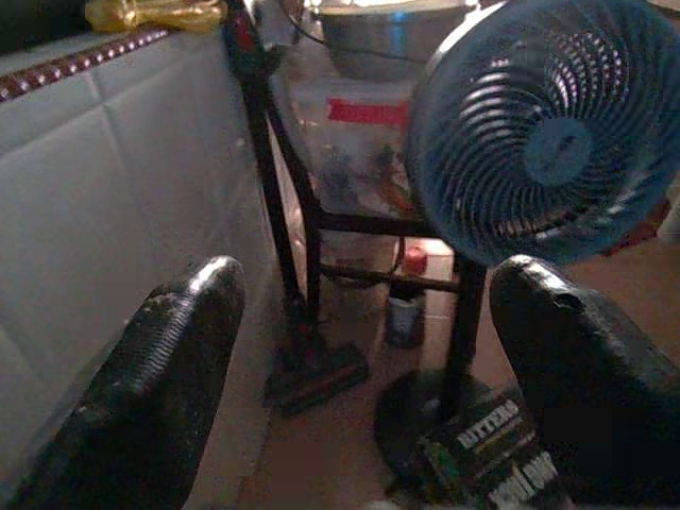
Length of the straight line joining point <403, 72> and point <538, 39> (centimeters)?
Answer:
31.2 cm
Please report the distance between the lens and point <403, 72>. I need it in centimeters.
Answer:
63.7 cm
Roughly how far is point <625, 157> from point <285, 73> in the actual scene (centimeters)?
Answer:
50.2 cm
Depth to point <462, 66>, please. I need it in centimeters.
Answer:
35.2 cm
Measured from the camera, is point <285, 73> farther than point <538, 39>?
Answer:
Yep
